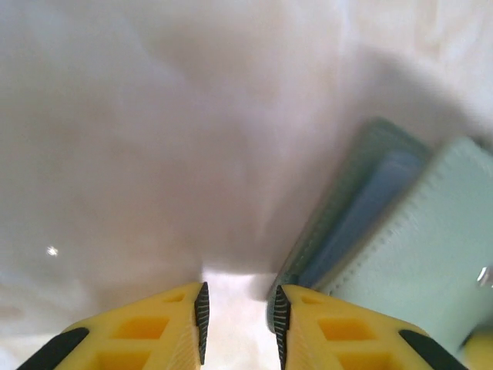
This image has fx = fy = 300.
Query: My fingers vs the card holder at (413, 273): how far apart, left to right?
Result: Right 5.3 centimeters
